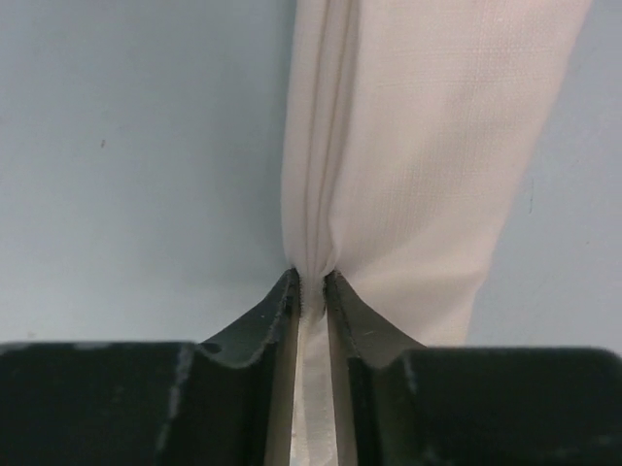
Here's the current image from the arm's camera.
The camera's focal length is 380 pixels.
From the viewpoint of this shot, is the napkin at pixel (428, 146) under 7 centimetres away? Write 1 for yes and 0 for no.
0
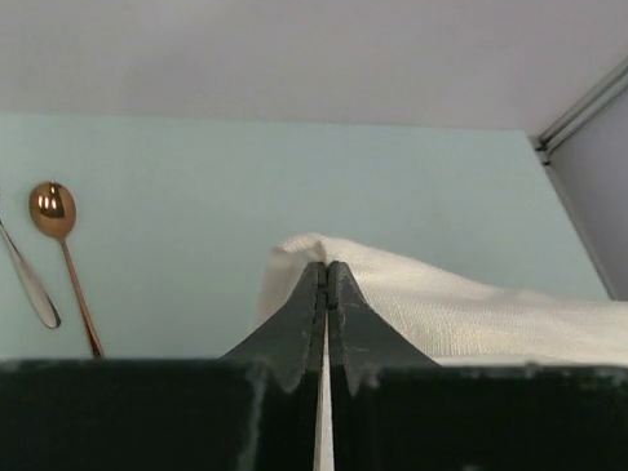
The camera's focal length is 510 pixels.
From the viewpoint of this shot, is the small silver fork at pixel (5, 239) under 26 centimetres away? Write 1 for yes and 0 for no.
0
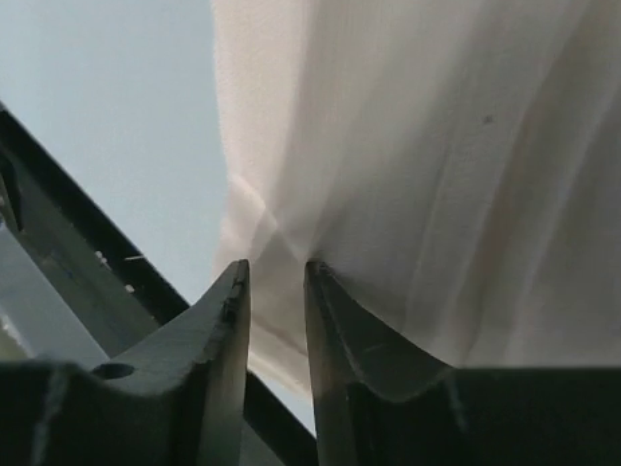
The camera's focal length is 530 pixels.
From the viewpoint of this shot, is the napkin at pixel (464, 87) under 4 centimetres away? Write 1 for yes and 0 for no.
0
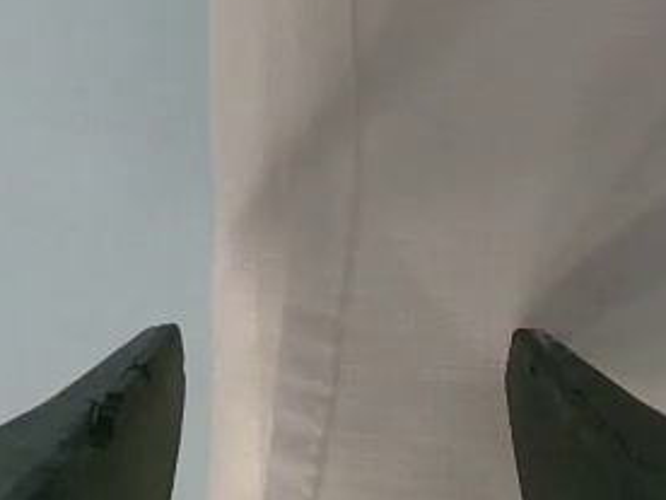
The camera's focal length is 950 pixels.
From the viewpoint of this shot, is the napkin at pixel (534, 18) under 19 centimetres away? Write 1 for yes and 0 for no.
1
